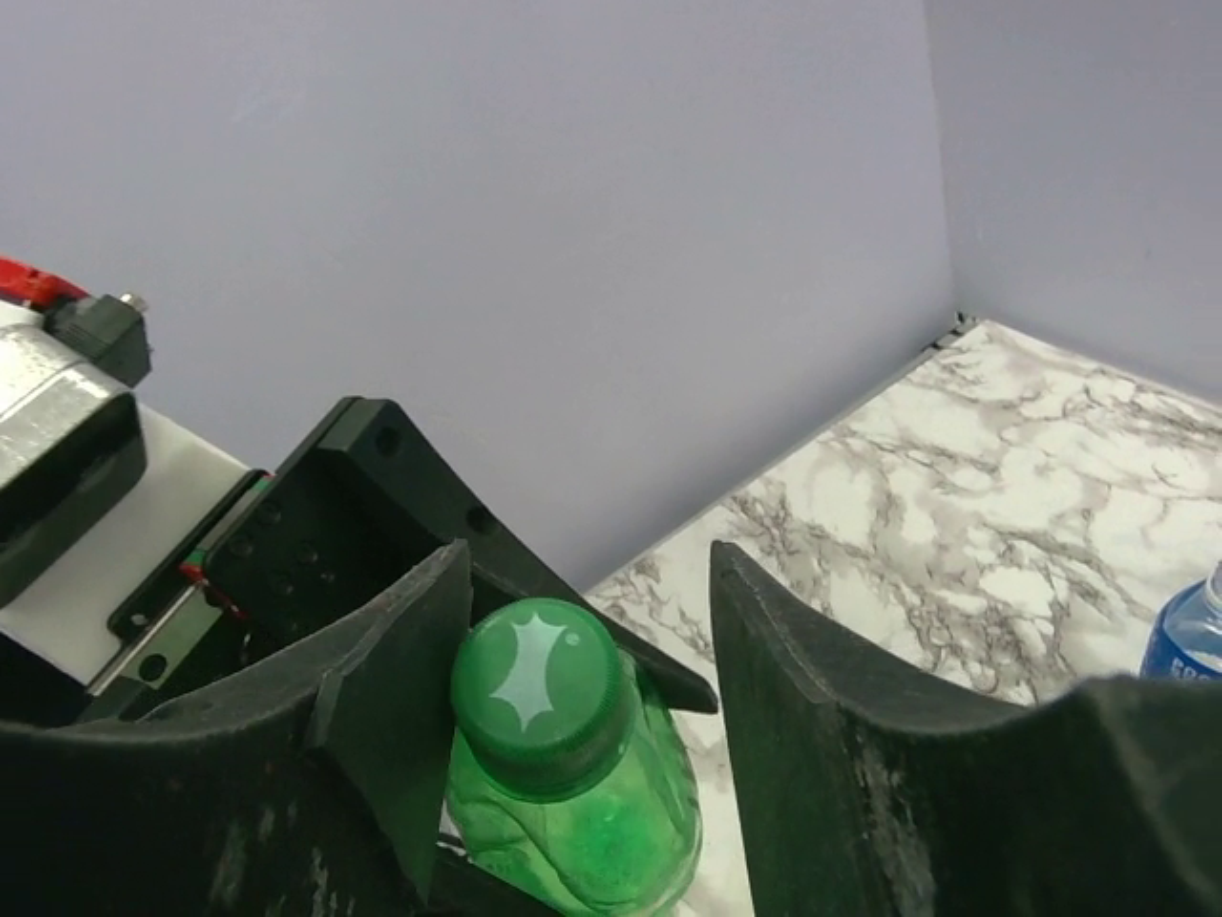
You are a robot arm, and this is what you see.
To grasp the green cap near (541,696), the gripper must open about 27 mm.
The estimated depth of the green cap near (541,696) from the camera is 118 mm.
